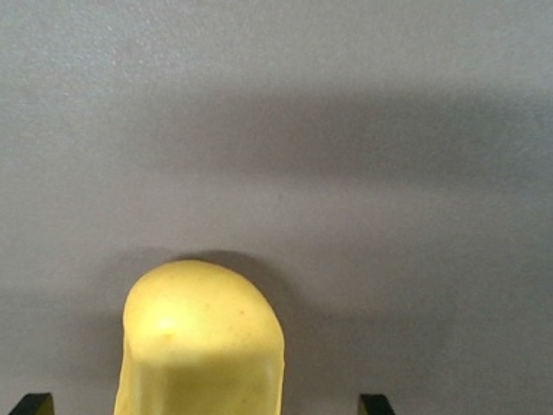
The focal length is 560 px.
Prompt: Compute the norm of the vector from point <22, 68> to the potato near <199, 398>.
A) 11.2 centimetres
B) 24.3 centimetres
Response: A) 11.2 centimetres

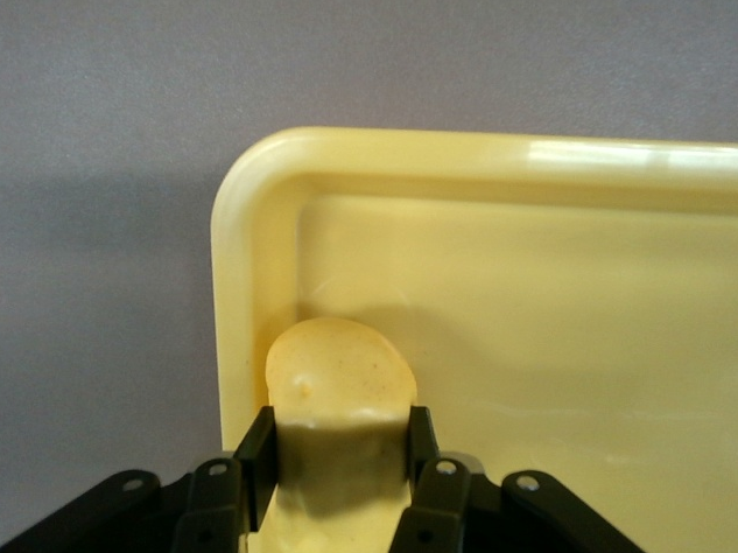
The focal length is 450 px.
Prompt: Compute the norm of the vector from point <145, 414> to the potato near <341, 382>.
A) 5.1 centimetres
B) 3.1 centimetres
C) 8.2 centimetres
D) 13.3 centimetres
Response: D) 13.3 centimetres

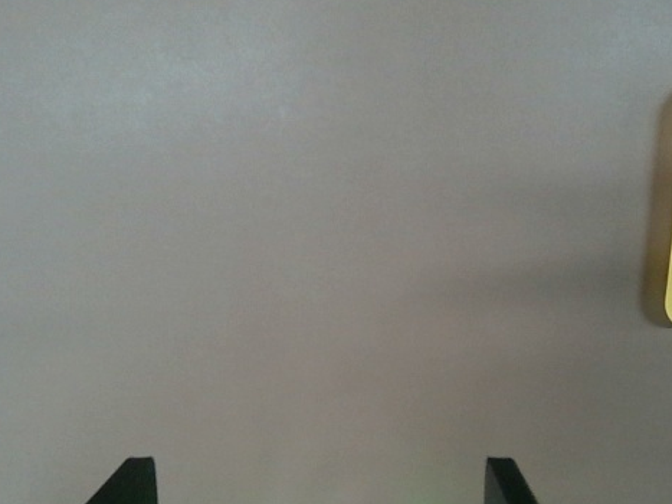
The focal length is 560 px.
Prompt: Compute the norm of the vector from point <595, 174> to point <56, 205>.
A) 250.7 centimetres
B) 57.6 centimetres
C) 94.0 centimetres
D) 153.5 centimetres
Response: B) 57.6 centimetres

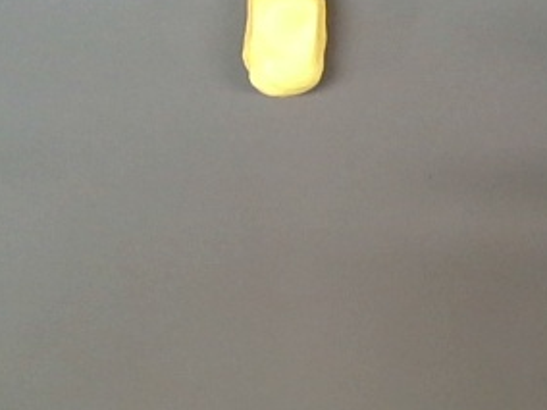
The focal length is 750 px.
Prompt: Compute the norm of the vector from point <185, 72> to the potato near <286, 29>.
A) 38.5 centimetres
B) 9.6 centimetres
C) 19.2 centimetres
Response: B) 9.6 centimetres

